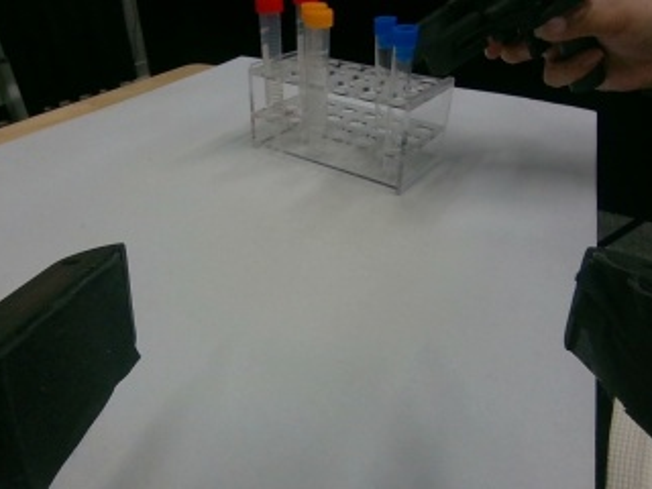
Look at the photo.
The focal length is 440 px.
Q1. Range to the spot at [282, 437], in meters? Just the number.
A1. 0.181

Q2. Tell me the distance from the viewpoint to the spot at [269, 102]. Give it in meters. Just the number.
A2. 0.390

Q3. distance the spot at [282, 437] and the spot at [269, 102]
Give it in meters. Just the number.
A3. 0.294

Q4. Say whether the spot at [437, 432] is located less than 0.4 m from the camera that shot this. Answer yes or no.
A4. Yes

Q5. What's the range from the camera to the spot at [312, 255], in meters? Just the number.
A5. 0.282

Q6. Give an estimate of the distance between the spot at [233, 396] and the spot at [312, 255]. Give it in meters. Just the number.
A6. 0.111

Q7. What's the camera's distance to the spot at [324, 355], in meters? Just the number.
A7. 0.217

